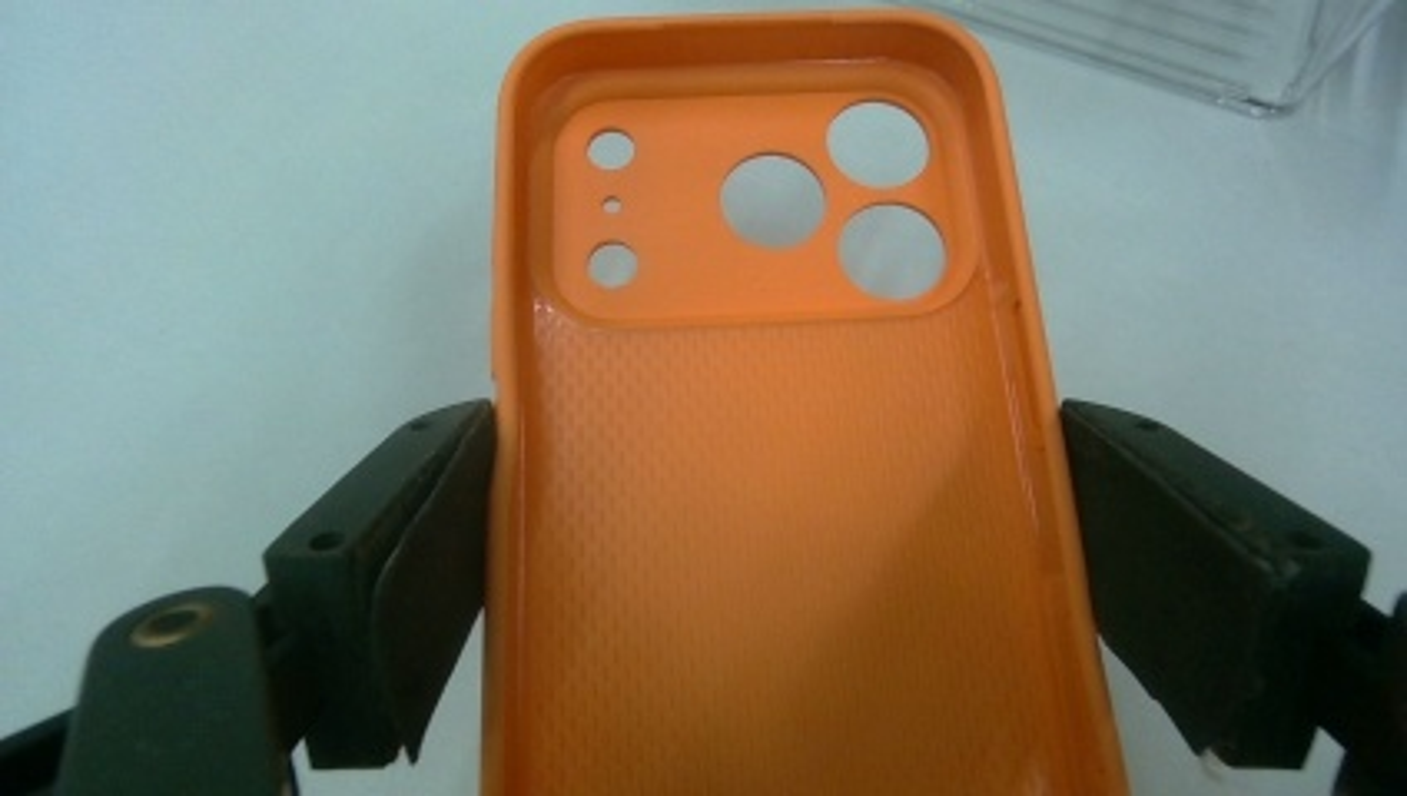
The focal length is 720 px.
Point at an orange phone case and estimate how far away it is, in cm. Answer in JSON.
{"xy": [788, 605], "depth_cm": 8.8}
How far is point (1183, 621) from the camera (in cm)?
6.8
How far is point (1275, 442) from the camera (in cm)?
13.9
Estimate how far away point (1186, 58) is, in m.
0.181
